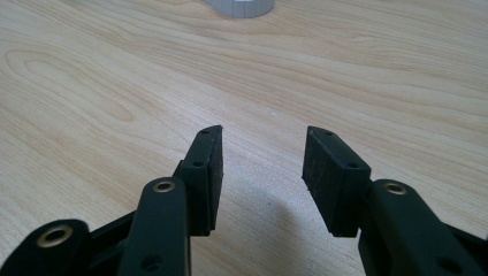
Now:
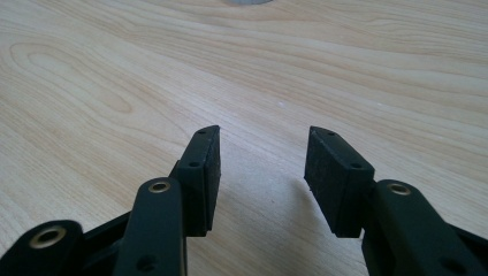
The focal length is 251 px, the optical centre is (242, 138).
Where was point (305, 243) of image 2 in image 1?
[299, 240]
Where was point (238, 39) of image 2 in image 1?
[233, 52]
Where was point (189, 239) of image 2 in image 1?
[193, 239]
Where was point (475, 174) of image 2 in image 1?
[442, 176]
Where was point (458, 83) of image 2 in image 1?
[428, 96]
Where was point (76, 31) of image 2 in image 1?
[73, 40]
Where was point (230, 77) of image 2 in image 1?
[226, 88]
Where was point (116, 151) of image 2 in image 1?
[121, 158]
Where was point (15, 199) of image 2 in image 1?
[22, 205]
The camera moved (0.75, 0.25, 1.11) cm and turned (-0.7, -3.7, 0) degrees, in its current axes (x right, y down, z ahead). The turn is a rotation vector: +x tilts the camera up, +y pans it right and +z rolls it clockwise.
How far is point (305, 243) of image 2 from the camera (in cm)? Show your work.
In image 1: (299, 240)
Lens distortion: small
Without the rotation = (299, 240) rotated by (0.7, 3.7, 0) degrees = (316, 238)
Disparity in x = 316 − 305 = 11 px
Pixels from centre = 316 − 242 = 74 px
Depth = (focal length × move right − pixels from centre × move ahead) ÷ disparity = (251 × 0.75 − 74 × 1.11) ÷ 11 = (188.25 − 82.14) ÷ 11 = 106.11 ÷ 11 = 9.6 cm
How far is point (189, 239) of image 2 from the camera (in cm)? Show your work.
In image 1: (193, 239)
Lens distortion: small
Without the rotation = (193, 239) rotated by (0.7, 3.7, 0) degrees = (210, 234)
Disparity in x = 210 − 189 = 21 px
Pixels from centre = 210 − 242 = -32 px
Depth = (focal length × move right − pixels from centre × move ahead) ÷ disparity = (251 × 0.75 − (-32) × 1.11) ÷ 21 = (188.25 − (-35.52)) ÷ 21 = 223.77 ÷ 21 = 10.7 cm
